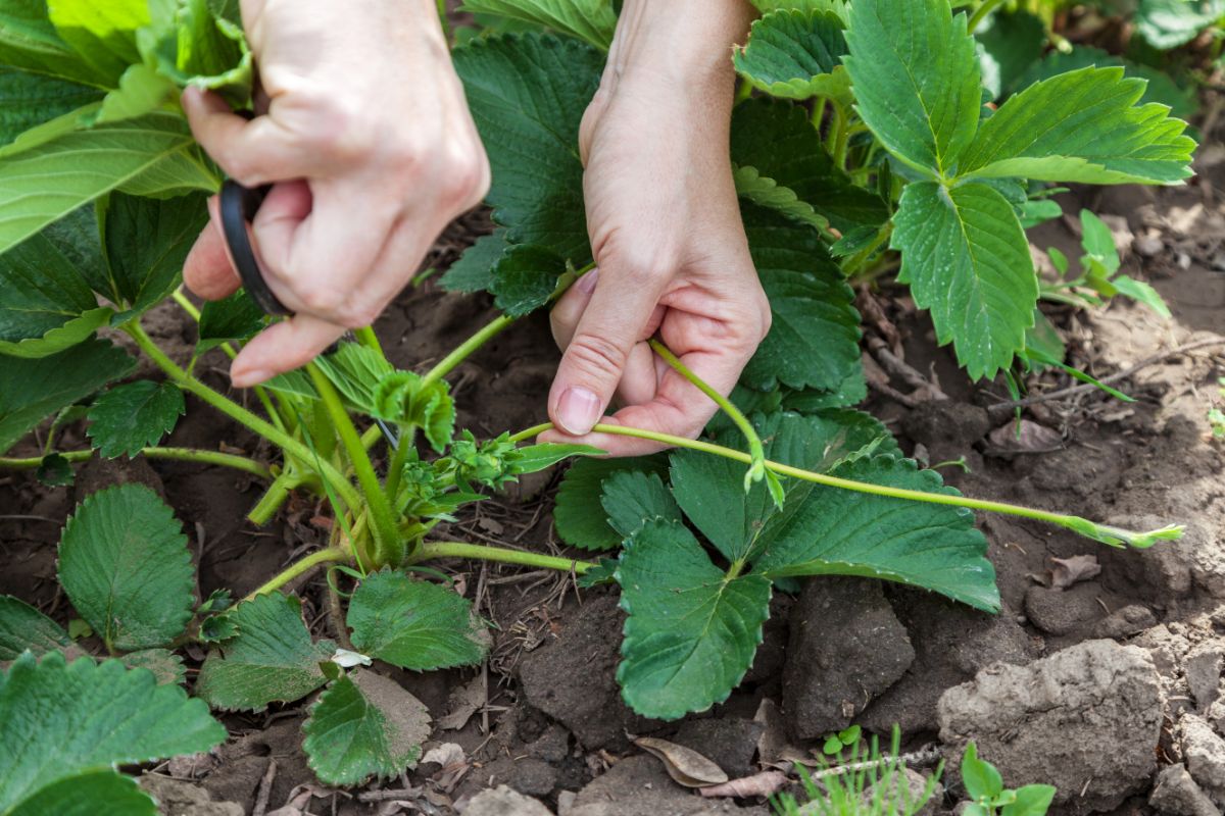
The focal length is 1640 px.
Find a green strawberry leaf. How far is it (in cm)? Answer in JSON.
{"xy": [1080, 134], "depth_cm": 71.8}
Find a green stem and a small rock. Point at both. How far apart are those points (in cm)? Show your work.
Green stem: pixel (898, 492), depth ≈ 70.6 cm
Small rock: pixel (840, 654), depth ≈ 69.7 cm
Offset across the image ≈ 7.3 cm
Depth offset = 70.6 − 69.7 = 0.9 cm
Straight-line distance = √(offset across the image² + depth offset²) = √(7.3² + 0.9²) = 7.4 cm
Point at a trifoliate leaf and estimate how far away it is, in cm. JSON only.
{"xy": [880, 533], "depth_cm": 71.4}
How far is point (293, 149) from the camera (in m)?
0.567
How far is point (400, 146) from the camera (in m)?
0.577
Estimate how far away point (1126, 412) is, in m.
0.847
